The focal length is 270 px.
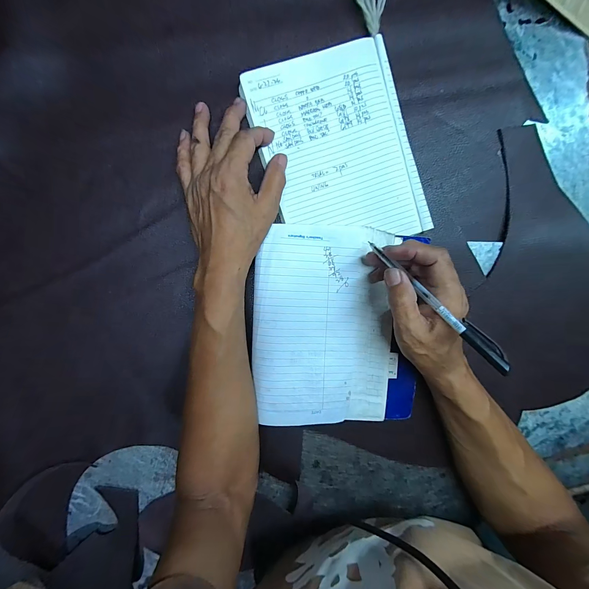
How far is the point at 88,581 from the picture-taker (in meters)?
0.310

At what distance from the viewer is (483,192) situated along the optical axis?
0.306m

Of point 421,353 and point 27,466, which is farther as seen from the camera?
point 27,466

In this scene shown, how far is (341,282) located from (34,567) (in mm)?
463

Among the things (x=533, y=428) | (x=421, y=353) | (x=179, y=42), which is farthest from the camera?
(x=533, y=428)

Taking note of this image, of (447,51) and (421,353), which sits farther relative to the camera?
(447,51)

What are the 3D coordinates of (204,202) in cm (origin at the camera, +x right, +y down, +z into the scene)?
(-8.1, -8.3, 24.6)

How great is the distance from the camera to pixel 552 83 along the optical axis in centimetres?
29.9

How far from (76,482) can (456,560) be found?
382 mm

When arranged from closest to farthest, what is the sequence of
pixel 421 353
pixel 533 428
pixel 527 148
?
pixel 421 353 < pixel 527 148 < pixel 533 428

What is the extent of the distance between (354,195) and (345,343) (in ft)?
0.520

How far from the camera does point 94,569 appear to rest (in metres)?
0.313

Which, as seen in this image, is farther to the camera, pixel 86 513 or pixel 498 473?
pixel 86 513

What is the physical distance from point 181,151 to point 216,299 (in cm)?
15.2

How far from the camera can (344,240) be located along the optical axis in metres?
0.285

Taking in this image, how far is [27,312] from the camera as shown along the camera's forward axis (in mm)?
280

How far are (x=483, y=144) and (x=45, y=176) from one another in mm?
456

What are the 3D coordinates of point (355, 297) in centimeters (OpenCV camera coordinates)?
(6.6, 0.3, 29.5)

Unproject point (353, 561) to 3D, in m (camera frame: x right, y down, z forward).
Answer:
(0.047, 0.213, 0.218)

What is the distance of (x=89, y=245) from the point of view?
0.272 metres

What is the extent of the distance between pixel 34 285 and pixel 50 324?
42mm

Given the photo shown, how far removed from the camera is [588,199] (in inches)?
12.30

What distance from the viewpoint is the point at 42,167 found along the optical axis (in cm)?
26.5
